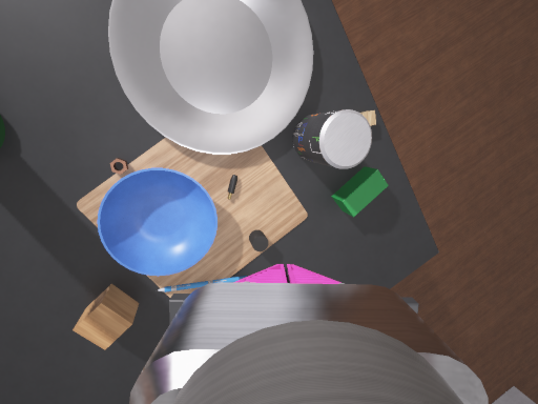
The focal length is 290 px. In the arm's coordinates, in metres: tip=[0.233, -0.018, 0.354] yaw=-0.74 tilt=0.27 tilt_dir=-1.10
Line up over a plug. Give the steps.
Plug: at (232, 185)
Going straight down, the gripper lands at: (226, 180)
Offset right in the image ≈ 0.010 m
Offset up in the image ≈ -0.006 m
Image right, in the arm's axes = (cos(yaw), sin(yaw)) = (cos(-0.74), sin(-0.74)) = (0.738, -0.674)
Image up, in the arm's axes = (-sin(yaw), cos(yaw)) = (0.674, 0.738)
Move = offset right * image right + offset up * image up = 0.010 * (0.738, -0.674) + (-0.006) * (0.674, 0.738) = (0.003, -0.011) m
Target = tip + move = (0.233, -0.018) + (0.003, -0.011) = (0.236, -0.029) m
Length of the move = sqrt(0.003^2 + (-0.011)^2) = 0.011 m
Lined up already (within 0.02 m)? 0.011 < 0.02, so yes
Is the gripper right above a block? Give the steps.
Block: at (359, 190)
Going straight down, the gripper lands at: (226, 180)
Offset right in the image ≈ 0.211 m
Offset up in the image ≈ -0.016 m
Image right, in the arm's axes = (cos(yaw), sin(yaw)) = (cos(-0.74), sin(-0.74)) = (0.738, -0.674)
Image up, in the arm's axes = (-sin(yaw), cos(yaw)) = (0.674, 0.738)
Move = offset right * image right + offset up * image up = 0.211 * (0.738, -0.674) + (-0.016) * (0.674, 0.738) = (0.145, -0.154) m
Target = tip + move = (0.233, -0.018) + (0.145, -0.154) = (0.378, -0.172) m
Length of the move = sqrt(0.145^2 + (-0.154)^2) = 0.212 m
Lined up (within 0.02 m)? 0.212 >= 0.02, so no
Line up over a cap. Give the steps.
Cap: at (259, 240)
Going straight down, the gripper lands at: (226, 180)
Offset right in the image ≈ 0.046 m
Offset up in the image ≈ -0.091 m
Image right, in the arm's axes = (cos(yaw), sin(yaw)) = (cos(-0.74), sin(-0.74)) = (0.738, -0.674)
Image up, in the arm's axes = (-sin(yaw), cos(yaw)) = (0.674, 0.738)
Move = offset right * image right + offset up * image up = 0.046 * (0.738, -0.674) + (-0.091) * (0.674, 0.738) = (-0.027, -0.098) m
Target = tip + move = (0.233, -0.018) + (-0.027, -0.098) = (0.206, -0.116) m
Length of the move = sqrt((-0.027)^2 + (-0.098)^2) = 0.102 m
Lined up already (within 0.02 m)? 0.102 >= 0.02, so no
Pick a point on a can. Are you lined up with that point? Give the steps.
Can: at (333, 138)
Going straight down, the gripper lands at: (226, 180)
Offset right in the image ≈ 0.123 m
Offset up in the image ≈ 0.067 m
Image right, in the arm's axes = (cos(yaw), sin(yaw)) = (cos(-0.74), sin(-0.74)) = (0.738, -0.674)
Image up, in the arm's axes = (-sin(yaw), cos(yaw)) = (0.674, 0.738)
Move = offset right * image right + offset up * image up = 0.123 * (0.738, -0.674) + 0.067 * (0.674, 0.738) = (0.136, -0.033) m
Target = tip + move = (0.233, -0.018) + (0.136, -0.033) = (0.369, -0.051) m
Length of the move = sqrt(0.136^2 + (-0.033)^2) = 0.140 m
Lined up (within 0.02 m)? 0.140 >= 0.02, so no
